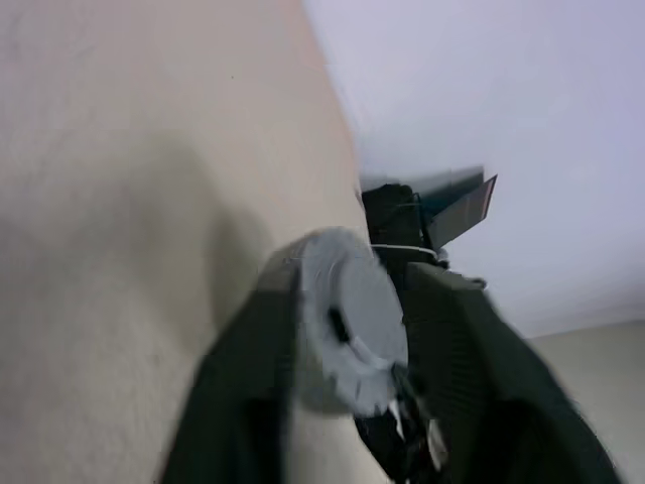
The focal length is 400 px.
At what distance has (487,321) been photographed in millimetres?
72

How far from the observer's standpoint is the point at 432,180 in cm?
87.7

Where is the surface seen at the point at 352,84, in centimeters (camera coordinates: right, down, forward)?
(5.2, -28.0, 69.6)

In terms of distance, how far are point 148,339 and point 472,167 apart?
0.847m

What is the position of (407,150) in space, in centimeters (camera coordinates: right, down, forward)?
(17.5, -19.2, 81.9)

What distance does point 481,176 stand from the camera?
0.873 meters

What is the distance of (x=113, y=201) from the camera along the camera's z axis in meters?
0.127

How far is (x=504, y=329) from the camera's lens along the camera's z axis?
0.233 feet

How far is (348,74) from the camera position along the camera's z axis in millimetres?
678

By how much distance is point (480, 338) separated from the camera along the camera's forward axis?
0.069 m

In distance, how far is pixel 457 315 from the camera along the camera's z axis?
75 millimetres

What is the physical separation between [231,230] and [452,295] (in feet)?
0.442

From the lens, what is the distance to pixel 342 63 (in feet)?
2.164

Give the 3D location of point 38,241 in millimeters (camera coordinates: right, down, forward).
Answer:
(-75, -1, 104)
